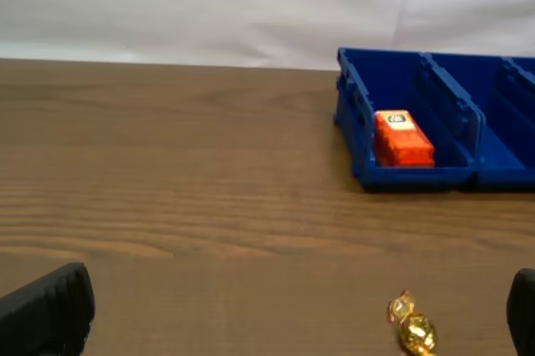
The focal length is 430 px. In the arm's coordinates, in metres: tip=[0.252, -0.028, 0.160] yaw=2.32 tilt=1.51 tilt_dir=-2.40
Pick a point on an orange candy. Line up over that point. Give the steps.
Orange candy: at (402, 146)
Where the gripper would land: below the picture
Gap right in the picture ≈ 0.092 m
Gap up in the picture ≈ 0.269 m
Picture right, in the arm's axes = (cos(yaw), sin(yaw)) = (cos(2.32), sin(2.32)) = (-0.681, 0.732)
Picture up, in the arm's axes = (-sin(yaw), cos(yaw)) = (-0.732, -0.681)
Move = gap right * picture right + gap up * picture up = 0.092 * (-0.681, 0.732) + 0.269 * (-0.732, -0.681) = (-0.260, -0.116) m
New position = tip + move = (0.252, -0.028) + (-0.260, -0.116) = (-0.008, -0.144) m
Distance to move = sqrt((-0.260)^2 + (-0.116)^2) = 0.285 m
Lined up before moving (within 0.02 m)? 0.285 >= 0.02, so no
